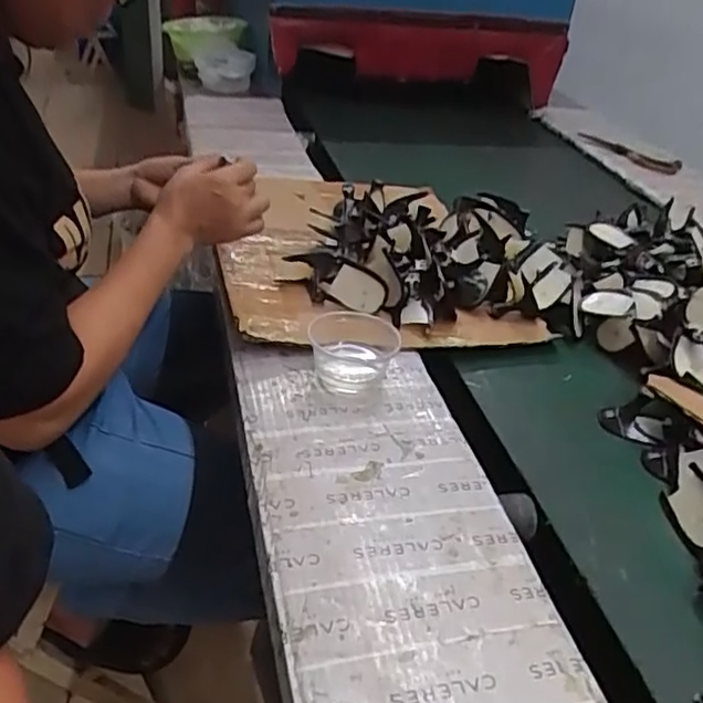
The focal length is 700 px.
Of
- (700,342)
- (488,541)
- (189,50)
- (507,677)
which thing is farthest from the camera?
(189,50)

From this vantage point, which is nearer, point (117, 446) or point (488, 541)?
point (488, 541)

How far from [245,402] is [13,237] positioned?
0.243 meters

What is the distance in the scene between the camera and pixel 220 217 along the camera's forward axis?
2.440ft

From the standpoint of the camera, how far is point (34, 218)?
21.52 inches

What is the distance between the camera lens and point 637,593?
20.98 inches

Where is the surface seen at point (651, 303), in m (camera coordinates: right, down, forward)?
(0.337, -0.054, 0.781)

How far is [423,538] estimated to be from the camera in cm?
53.7

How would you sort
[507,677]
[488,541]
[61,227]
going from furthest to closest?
1. [61,227]
2. [488,541]
3. [507,677]

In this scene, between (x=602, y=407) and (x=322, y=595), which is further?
(x=602, y=407)

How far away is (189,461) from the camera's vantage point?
722mm

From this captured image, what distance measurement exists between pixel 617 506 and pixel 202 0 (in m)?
1.884

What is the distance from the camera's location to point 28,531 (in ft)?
1.301

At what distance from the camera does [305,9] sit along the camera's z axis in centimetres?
130.2

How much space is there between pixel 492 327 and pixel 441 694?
1.516 ft

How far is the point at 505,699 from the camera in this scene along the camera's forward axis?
0.439 meters

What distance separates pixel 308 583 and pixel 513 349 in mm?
395

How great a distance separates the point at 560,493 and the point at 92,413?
48.0 centimetres

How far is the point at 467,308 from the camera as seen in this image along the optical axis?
84.2 cm

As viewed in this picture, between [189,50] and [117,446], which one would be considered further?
[189,50]

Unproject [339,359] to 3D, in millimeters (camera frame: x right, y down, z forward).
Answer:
(-11, 8, 688)

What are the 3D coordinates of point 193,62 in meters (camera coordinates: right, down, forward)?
(-0.361, -0.662, 1.595)

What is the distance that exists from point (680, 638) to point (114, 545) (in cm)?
50.5
